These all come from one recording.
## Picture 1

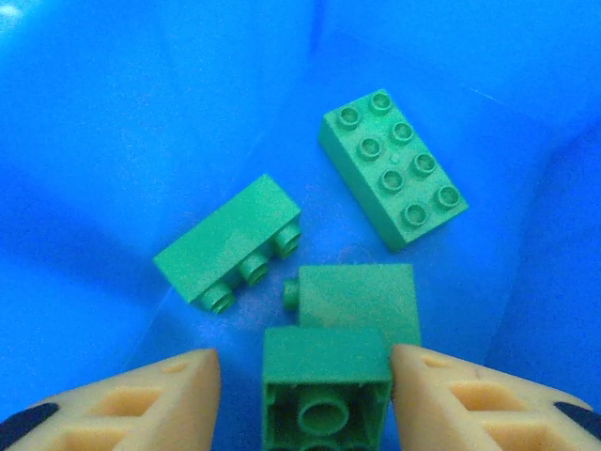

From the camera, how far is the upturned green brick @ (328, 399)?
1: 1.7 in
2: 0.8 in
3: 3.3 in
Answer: 3
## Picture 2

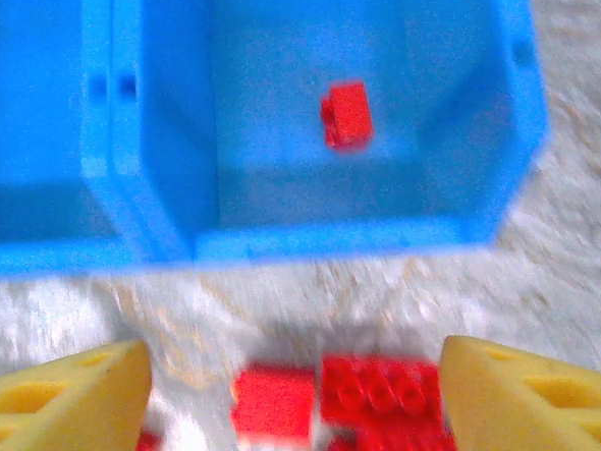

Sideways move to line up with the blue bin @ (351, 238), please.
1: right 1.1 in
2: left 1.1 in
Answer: 1
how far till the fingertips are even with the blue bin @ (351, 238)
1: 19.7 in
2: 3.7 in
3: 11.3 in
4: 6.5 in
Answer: 2
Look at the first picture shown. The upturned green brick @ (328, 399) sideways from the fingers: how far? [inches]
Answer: right 0.2 in
